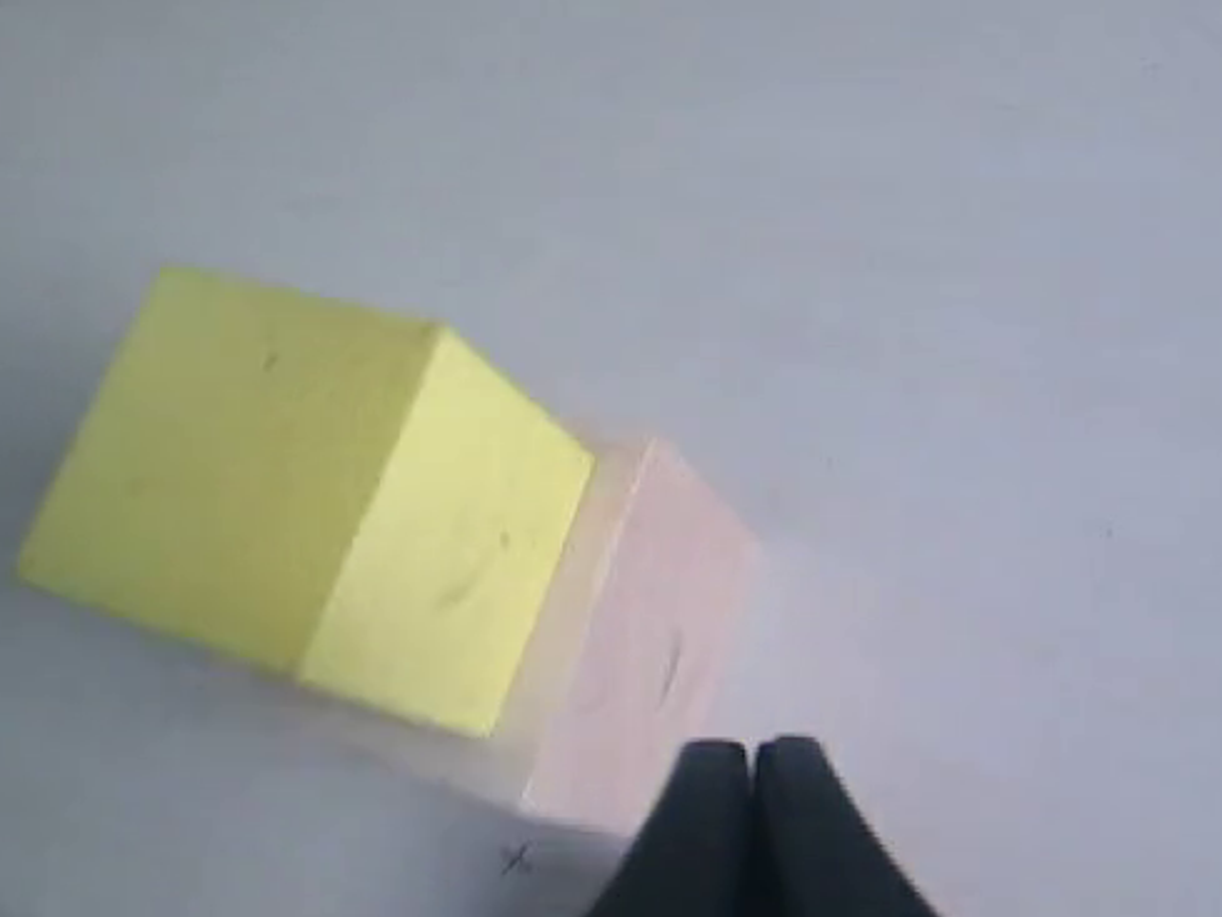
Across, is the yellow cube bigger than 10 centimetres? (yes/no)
no
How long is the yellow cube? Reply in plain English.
Lengthwise, the yellow cube comes in at around 8.1 centimetres.
